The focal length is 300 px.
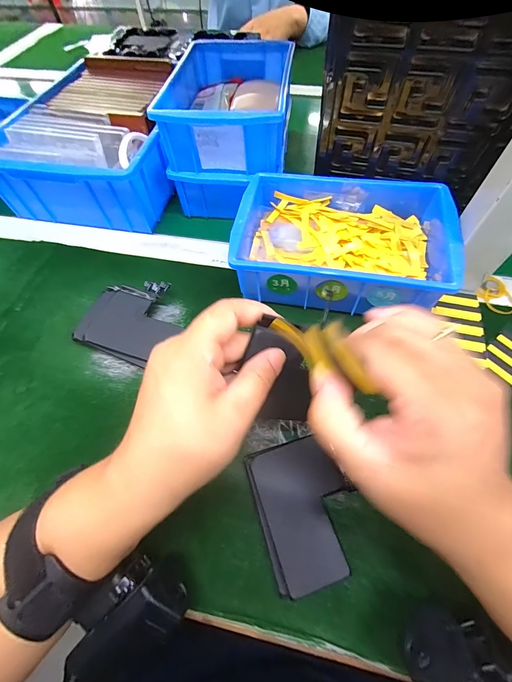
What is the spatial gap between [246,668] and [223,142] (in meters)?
0.49

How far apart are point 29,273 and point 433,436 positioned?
41.5cm

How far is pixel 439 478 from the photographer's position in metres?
0.12

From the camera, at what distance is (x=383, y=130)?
27.1 centimetres

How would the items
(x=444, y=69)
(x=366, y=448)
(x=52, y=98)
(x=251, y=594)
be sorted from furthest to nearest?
(x=52, y=98) → (x=444, y=69) → (x=251, y=594) → (x=366, y=448)

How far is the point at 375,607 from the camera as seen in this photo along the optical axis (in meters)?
0.19

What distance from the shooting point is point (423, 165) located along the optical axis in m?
0.29

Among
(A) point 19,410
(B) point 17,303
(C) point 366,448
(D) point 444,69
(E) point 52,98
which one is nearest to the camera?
(C) point 366,448

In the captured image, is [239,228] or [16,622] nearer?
[16,622]

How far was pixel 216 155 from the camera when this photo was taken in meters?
0.32

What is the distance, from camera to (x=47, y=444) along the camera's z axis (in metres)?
0.25

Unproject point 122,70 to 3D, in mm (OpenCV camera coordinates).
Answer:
(-200, -407, 448)

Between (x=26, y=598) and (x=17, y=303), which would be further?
(x=17, y=303)

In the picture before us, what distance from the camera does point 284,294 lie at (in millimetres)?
297

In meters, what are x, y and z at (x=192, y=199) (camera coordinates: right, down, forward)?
(-0.078, -0.175, 0.370)

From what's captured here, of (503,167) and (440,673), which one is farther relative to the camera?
(503,167)

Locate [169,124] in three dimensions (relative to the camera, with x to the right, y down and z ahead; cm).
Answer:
(-8.5, -21.4, 29.5)

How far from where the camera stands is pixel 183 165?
0.33m

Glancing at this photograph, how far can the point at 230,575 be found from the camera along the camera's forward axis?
199 millimetres

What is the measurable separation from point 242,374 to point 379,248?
0.21 metres

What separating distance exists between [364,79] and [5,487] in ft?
1.41

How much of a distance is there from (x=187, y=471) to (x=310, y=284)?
19.2cm

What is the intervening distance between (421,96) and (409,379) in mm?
258
